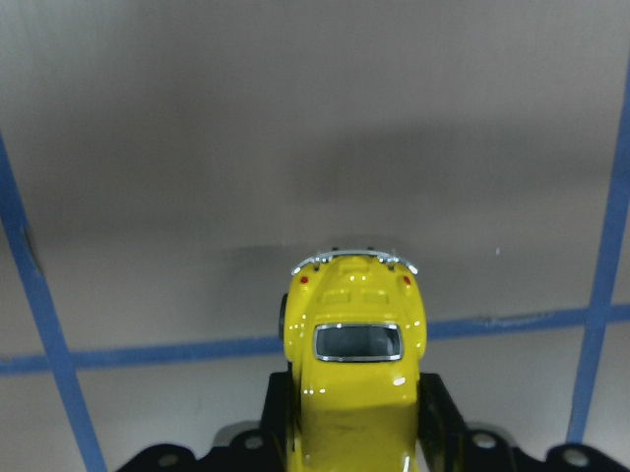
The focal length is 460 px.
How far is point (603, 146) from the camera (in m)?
0.19
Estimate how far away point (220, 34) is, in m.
0.16
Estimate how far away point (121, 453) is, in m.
0.23
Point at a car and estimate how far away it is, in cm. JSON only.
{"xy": [352, 324], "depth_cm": 13.3}
